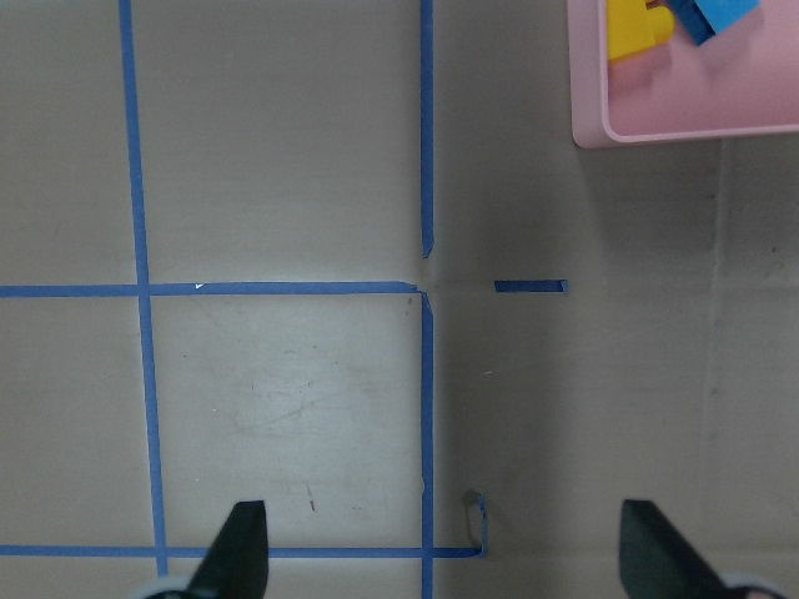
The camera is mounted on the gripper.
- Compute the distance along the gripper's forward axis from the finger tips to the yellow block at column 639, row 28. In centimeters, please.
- About 29.3 cm along the axis.
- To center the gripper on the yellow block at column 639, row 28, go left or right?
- Confirmed: right.
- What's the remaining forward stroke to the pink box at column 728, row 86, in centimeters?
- Roughly 32.4 cm.
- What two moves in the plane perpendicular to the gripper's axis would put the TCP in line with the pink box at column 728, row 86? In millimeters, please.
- Shift 244 mm right and 193 mm up.
